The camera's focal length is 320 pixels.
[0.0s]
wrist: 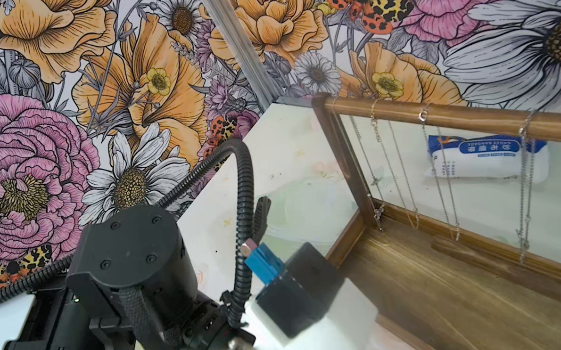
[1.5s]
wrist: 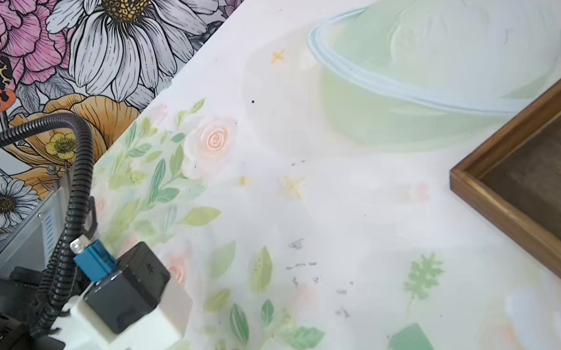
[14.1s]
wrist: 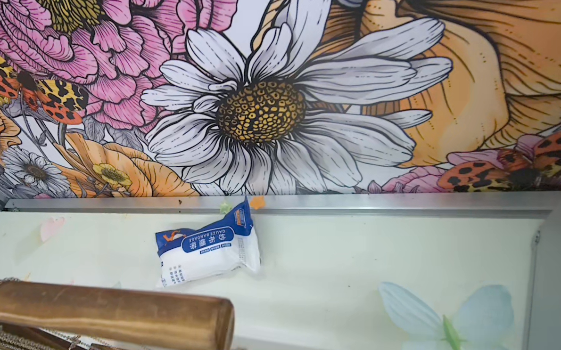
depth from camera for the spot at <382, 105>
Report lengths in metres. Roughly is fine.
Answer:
0.33
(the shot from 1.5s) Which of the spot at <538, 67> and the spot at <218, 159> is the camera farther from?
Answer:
spot at <218, 159>
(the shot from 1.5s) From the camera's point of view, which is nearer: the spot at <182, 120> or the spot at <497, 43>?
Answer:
spot at <497, 43>
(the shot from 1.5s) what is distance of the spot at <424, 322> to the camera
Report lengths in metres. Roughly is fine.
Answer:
0.26
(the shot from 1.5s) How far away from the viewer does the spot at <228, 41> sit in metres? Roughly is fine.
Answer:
0.50
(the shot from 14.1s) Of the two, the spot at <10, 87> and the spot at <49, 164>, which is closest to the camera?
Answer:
spot at <10, 87>
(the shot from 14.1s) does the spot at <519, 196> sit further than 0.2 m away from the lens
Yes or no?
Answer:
yes
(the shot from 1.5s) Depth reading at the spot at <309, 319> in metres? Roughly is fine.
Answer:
0.29
